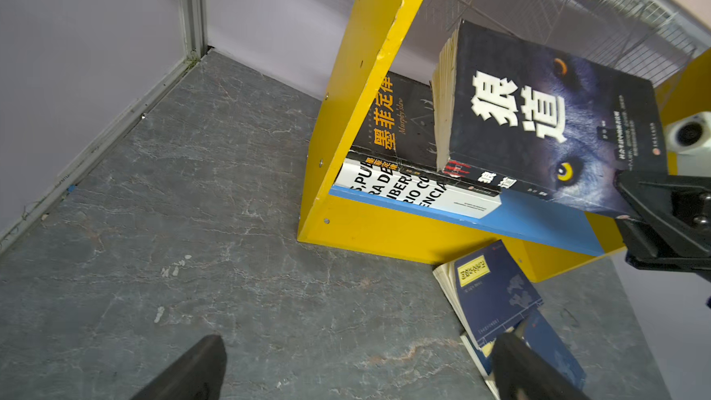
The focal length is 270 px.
1. Robot, is the black wolf-cover book located at <556, 120> under 15 cm from your finger tips?
no
2. Along the viewing direction, how far away is the thick white book located at <363, 177>? No need to be exact.
approximately 31 cm
3. Looking at the image, does the thick white book located at <363, 177> sit to the right of the end effector?
yes
